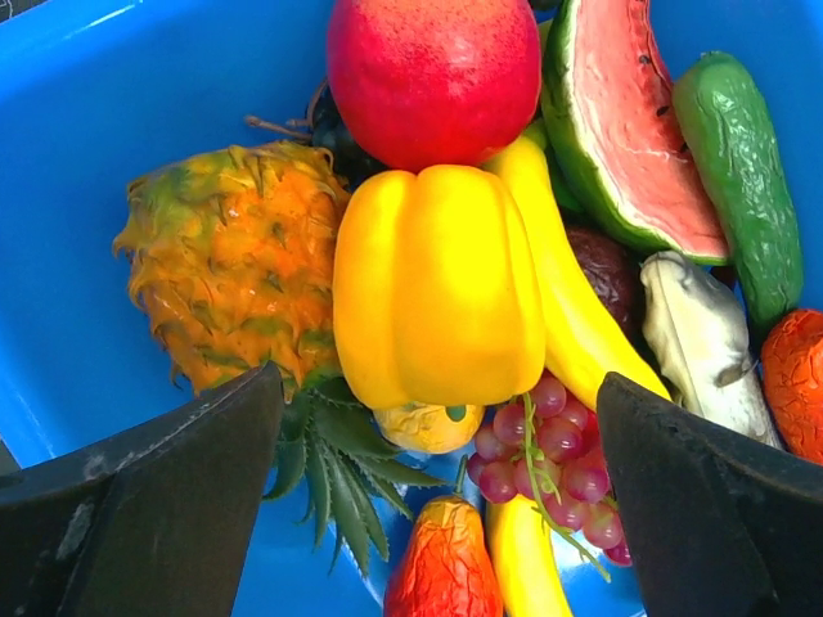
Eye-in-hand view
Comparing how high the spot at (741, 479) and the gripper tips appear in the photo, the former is lower.
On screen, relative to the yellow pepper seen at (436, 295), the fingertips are lower.
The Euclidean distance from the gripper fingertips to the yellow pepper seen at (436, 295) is 3.0 cm.
